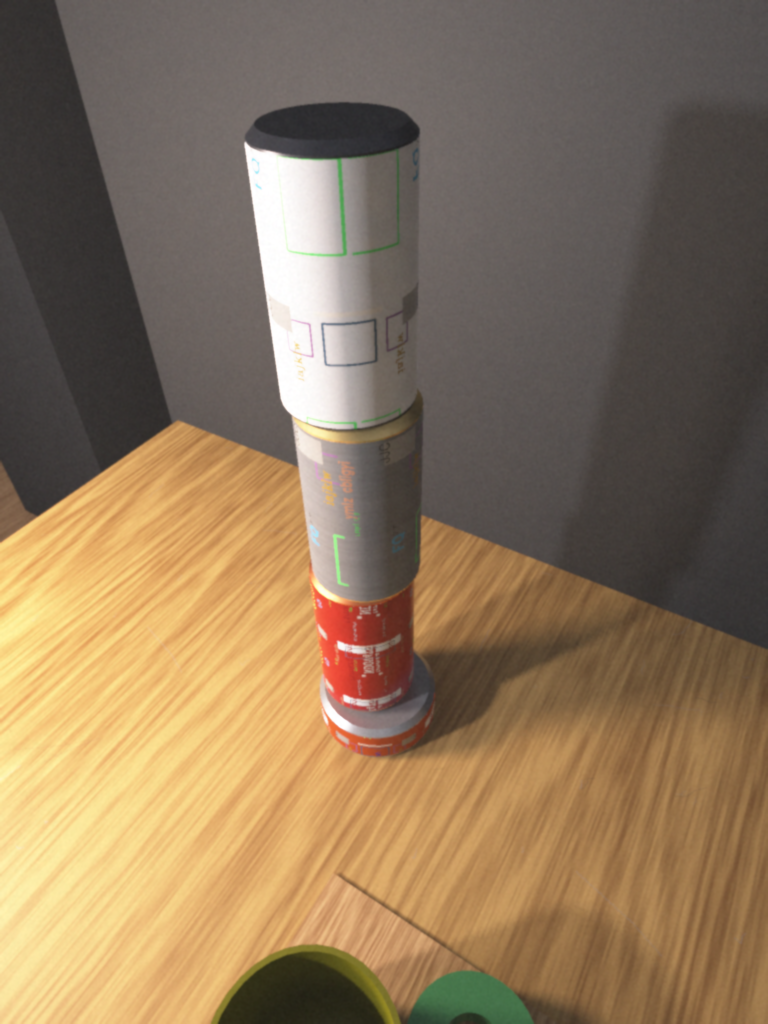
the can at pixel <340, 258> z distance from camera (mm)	256
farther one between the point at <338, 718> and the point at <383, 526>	point at <338, 718>
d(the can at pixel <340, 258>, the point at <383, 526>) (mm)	144
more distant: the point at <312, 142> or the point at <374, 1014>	point at <374, 1014>
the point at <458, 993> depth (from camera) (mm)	368
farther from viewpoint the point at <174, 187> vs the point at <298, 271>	point at <174, 187>
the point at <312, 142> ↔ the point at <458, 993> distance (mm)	415
